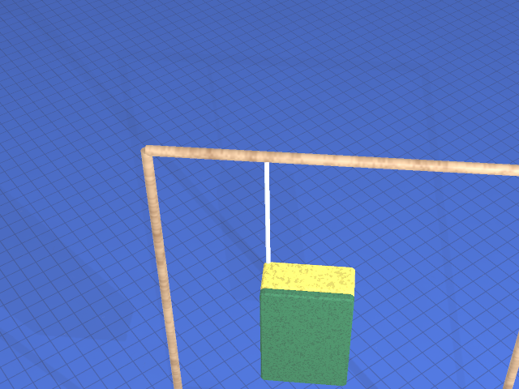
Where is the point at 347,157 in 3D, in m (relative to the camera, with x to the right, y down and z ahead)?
(0.050, -0.021, 0.507)

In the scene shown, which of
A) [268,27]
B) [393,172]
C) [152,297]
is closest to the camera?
[152,297]

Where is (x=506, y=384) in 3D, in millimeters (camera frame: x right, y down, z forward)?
(173, 133, 630)

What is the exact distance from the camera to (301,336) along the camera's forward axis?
578 millimetres

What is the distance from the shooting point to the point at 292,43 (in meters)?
1.252

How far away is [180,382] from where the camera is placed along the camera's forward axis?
67.0 cm

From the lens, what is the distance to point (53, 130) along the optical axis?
1117 millimetres

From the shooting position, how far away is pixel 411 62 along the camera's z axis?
1212mm

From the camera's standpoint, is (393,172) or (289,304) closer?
(289,304)

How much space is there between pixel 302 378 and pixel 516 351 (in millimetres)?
145

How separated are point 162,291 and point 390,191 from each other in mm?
480

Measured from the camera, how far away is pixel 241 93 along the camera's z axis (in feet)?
3.829

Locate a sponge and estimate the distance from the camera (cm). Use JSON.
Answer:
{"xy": [306, 322], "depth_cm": 56.8}

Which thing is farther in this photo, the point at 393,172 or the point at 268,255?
the point at 393,172

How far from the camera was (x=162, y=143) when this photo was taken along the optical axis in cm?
109.4

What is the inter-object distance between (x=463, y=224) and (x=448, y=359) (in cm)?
18.7

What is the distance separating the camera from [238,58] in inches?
48.27

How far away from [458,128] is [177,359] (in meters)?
0.583
